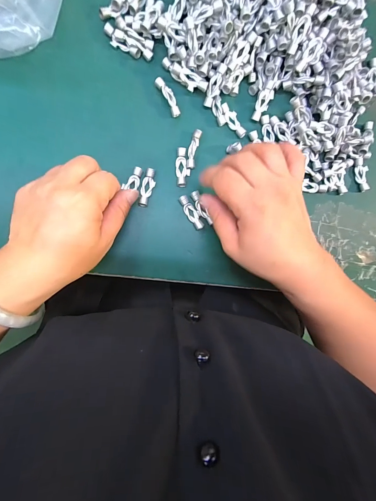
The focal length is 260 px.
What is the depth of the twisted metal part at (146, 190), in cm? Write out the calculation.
Opposite edges: (153, 169), (140, 206)
Physical size ≈ 3.9 cm
Size in the image = √((153 - 140)² + (206 - 169)²) = 39 px
Distance = focal length · physical size / size in the image = 260 · 3.9 / 39 = 26.0 cm
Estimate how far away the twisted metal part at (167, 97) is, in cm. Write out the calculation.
Opposite edges: (157, 77), (179, 116)
Physical size ≈ 4.4 cm
Size in the image = √((179 - 157)² + (116 - 77)²) = 45 px
Distance = focal length · physical size / size in the image = 260 · 4.4 / 45 = 25.4 cm
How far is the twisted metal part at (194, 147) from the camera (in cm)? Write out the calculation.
Opposite edges: (197, 129), (188, 169)
Physical size ≈ 4.0 cm
Size in the image = √((197 - 188)² + (169 - 129)²) = 41 px
Distance = focal length · physical size / size in the image = 260 · 4.0 / 41 = 25.4 cm
